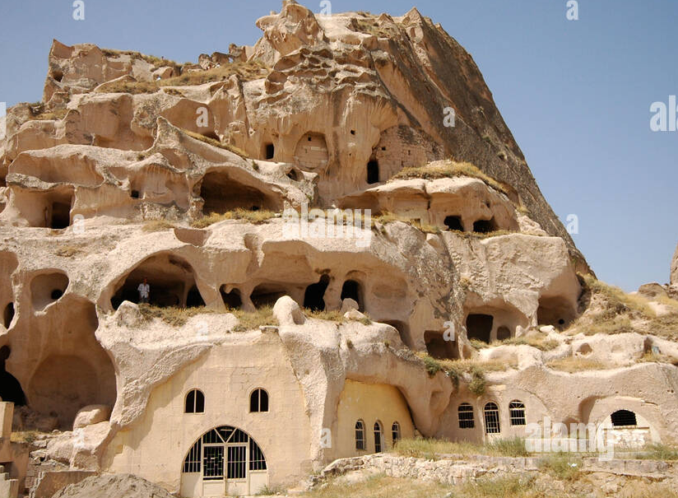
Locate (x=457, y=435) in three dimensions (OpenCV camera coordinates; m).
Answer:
(4.73, 7.46, 28.76)

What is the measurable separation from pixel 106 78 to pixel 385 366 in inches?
1392

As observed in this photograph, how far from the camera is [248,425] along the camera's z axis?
2286cm

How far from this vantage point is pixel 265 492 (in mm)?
21881

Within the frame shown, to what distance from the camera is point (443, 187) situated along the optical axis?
37986 millimetres

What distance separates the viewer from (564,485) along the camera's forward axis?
52.7 feet

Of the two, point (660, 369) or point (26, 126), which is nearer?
point (660, 369)

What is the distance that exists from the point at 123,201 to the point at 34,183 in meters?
4.14

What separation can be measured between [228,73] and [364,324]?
25.6 m

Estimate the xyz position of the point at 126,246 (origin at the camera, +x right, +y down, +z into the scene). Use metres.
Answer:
(-8.20, -0.10, 27.57)

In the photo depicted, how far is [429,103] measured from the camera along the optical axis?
45.2 meters

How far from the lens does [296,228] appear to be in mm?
28966

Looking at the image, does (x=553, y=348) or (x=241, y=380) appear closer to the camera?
(x=241, y=380)

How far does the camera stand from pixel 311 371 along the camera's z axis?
2341 cm

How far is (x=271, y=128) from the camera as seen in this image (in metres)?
39.0

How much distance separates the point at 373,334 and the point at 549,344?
914 cm

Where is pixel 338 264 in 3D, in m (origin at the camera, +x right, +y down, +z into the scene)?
(-0.02, 0.64, 29.42)

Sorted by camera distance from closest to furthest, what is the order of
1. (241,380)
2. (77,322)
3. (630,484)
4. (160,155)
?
(630,484), (241,380), (77,322), (160,155)

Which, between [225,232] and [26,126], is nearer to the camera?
[225,232]

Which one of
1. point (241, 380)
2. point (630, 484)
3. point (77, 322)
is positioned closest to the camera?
point (630, 484)

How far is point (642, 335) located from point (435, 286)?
8.67 meters

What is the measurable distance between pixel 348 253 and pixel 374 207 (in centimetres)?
1085

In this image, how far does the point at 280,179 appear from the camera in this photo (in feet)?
117
